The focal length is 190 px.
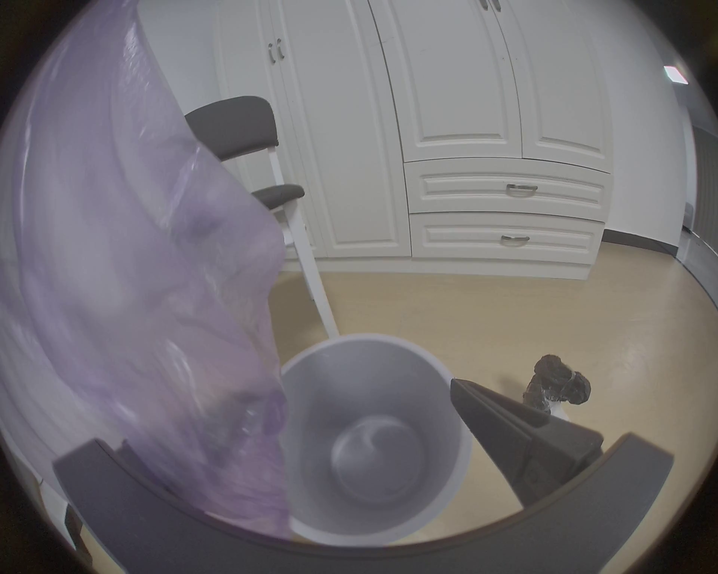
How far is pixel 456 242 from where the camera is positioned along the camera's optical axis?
68.1 centimetres

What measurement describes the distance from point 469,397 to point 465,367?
43.2 centimetres

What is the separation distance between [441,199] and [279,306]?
0.77 metres

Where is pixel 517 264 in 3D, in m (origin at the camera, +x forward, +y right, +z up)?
(0.629, 0.620, 0.089)

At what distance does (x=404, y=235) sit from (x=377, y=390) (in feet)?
1.96

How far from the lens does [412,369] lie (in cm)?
22.9

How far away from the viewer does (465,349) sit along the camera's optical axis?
1.517ft

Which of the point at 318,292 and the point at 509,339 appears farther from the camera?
the point at 509,339

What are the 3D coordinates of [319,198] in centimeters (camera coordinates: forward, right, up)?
(76.6, -16.6, 37.5)

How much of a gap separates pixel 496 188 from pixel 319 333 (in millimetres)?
760

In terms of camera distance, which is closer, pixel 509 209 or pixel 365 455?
pixel 365 455

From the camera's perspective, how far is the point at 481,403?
6.3cm

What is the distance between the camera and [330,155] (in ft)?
2.12

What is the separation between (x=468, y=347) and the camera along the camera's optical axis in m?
0.46

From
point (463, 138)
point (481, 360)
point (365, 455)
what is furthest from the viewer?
point (463, 138)

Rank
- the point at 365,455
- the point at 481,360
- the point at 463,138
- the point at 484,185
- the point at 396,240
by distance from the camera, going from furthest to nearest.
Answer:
the point at 396,240 → the point at 484,185 → the point at 463,138 → the point at 481,360 → the point at 365,455

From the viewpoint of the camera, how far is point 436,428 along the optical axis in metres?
0.21

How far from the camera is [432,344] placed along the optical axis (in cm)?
50.2

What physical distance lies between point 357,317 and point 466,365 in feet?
1.22

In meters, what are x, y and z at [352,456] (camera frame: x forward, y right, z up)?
(0.304, -0.014, -0.331)

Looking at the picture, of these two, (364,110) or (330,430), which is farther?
(364,110)

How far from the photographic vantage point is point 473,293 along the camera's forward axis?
2.101ft

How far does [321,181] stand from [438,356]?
0.75m
